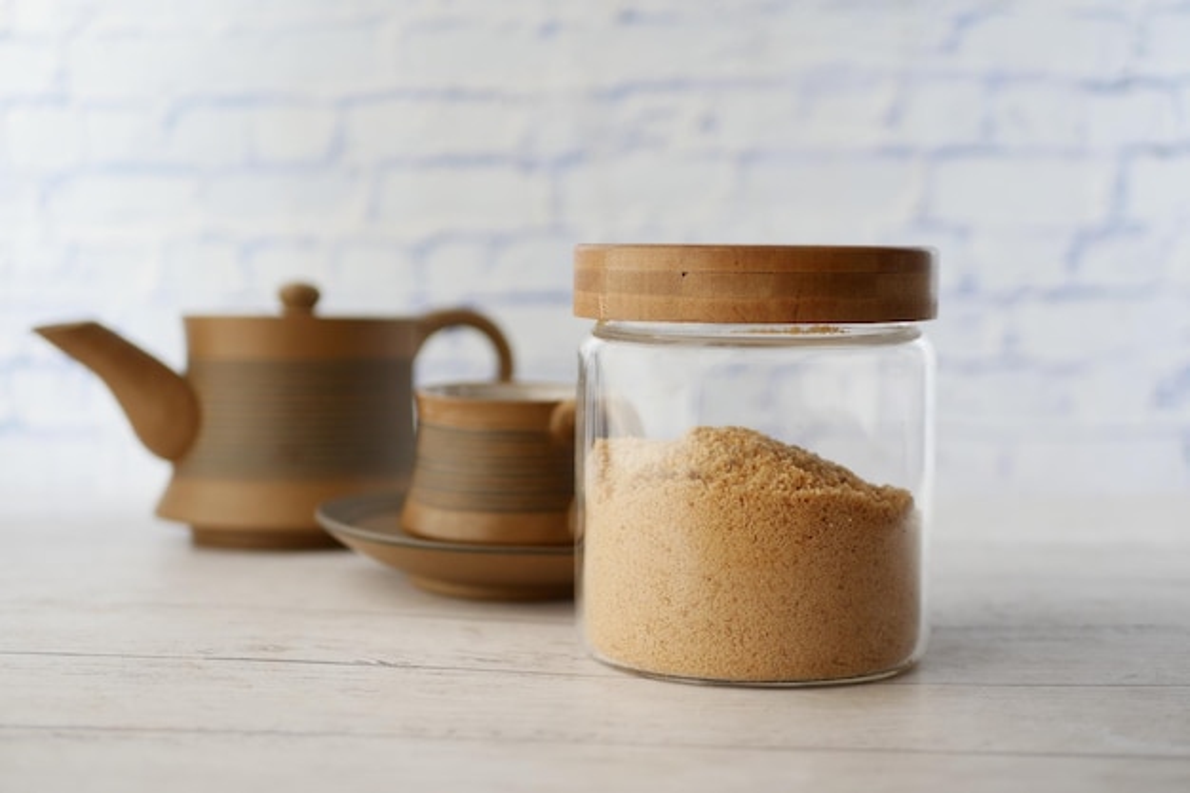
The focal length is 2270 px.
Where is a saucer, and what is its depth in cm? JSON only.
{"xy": [447, 558], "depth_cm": 75.8}
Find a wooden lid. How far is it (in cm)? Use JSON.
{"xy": [753, 284], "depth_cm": 64.7}
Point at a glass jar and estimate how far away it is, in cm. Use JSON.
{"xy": [753, 459], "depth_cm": 66.2}
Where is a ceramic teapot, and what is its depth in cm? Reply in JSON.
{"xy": [274, 413], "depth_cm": 86.5}
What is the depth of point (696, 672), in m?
0.667
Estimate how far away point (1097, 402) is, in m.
1.177
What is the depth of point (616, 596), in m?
0.681
